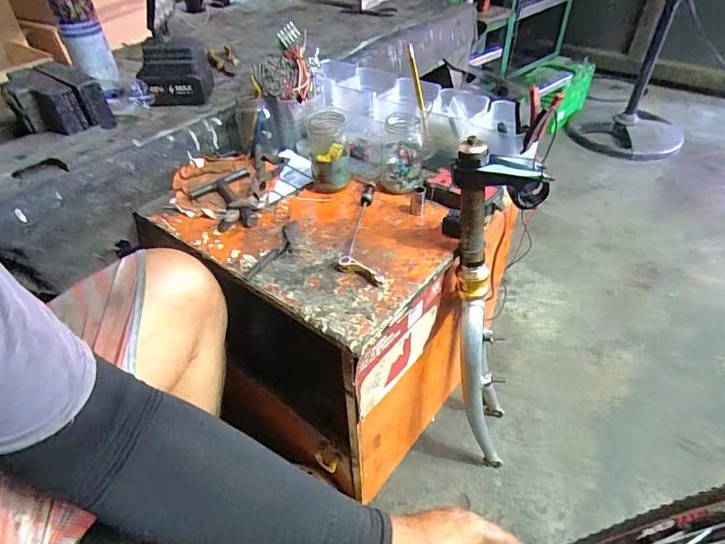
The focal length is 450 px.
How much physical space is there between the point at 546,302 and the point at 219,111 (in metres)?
0.89

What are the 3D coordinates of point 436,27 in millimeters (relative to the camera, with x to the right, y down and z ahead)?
(186, -611, 1120)

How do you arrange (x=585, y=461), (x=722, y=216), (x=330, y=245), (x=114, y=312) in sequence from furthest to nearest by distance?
(x=722, y=216) → (x=585, y=461) → (x=330, y=245) → (x=114, y=312)

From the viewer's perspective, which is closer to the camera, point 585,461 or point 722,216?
point 585,461

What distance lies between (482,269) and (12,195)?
2.009 ft

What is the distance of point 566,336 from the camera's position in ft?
3.55

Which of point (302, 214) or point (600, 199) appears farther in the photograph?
point (600, 199)

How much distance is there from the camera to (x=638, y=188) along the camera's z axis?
1.53 m

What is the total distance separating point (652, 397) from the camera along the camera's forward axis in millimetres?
946

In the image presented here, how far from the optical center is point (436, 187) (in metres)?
0.65

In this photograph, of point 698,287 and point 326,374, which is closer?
point 326,374

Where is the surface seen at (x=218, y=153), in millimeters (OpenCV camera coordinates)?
(-245, -202, 762)

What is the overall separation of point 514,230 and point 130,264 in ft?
2.03

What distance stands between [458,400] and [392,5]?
1067 millimetres

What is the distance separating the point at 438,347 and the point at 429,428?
0.25 meters

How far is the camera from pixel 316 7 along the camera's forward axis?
1268mm

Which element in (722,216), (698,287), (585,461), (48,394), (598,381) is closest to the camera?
(48,394)

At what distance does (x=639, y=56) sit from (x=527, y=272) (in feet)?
4.56

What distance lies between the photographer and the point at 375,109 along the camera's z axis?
0.76 metres

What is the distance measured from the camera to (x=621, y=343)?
1051mm

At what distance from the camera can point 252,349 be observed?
879 mm

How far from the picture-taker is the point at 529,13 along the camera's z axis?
1822 millimetres

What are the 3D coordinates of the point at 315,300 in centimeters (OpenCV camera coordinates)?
(-5.6, 3.4, 53.5)
